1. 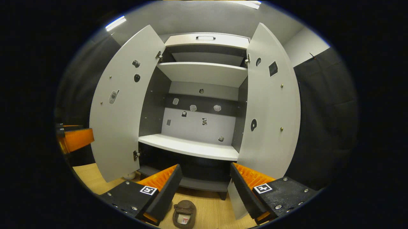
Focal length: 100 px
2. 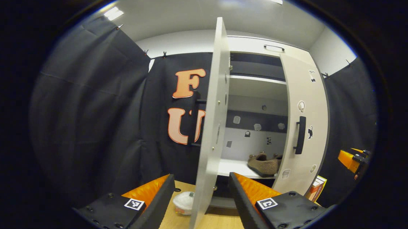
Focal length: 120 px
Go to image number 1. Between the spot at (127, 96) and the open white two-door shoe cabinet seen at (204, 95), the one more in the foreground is the spot at (127, 96).
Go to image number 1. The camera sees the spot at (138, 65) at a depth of 30.2 cm.
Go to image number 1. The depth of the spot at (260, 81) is 27.1 cm.
